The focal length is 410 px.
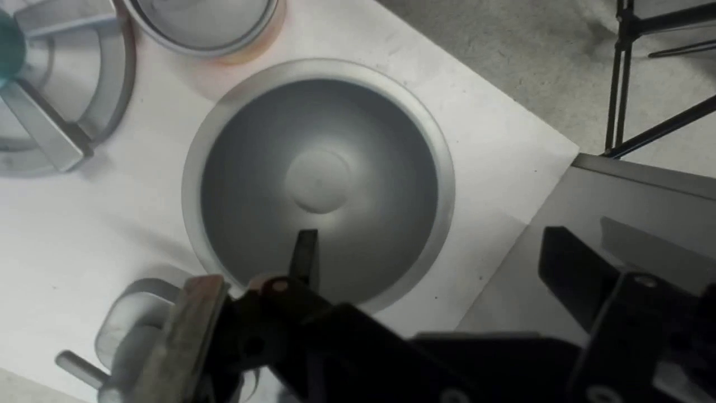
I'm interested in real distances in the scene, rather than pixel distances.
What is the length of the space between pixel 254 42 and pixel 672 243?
0.668 ft

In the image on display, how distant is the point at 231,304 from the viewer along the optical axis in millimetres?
112

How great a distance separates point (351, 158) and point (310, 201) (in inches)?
1.59

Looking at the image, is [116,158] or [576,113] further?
[576,113]

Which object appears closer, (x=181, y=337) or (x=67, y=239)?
(x=181, y=337)

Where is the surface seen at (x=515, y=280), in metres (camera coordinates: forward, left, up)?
(0.261, -0.100, -0.050)

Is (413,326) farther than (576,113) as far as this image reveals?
No

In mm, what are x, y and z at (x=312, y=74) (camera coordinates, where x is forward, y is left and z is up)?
(242, 27, 75)

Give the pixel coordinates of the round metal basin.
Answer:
[318, 121]

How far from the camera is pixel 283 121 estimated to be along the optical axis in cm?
26.1

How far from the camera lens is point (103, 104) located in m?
0.229

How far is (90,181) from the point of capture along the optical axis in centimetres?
24.8

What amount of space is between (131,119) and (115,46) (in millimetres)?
41

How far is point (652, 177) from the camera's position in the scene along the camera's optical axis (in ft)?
0.651

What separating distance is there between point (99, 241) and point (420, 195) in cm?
20.5

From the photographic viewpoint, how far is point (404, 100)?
0.806 ft

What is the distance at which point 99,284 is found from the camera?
26.5 centimetres

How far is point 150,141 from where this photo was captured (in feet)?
0.807
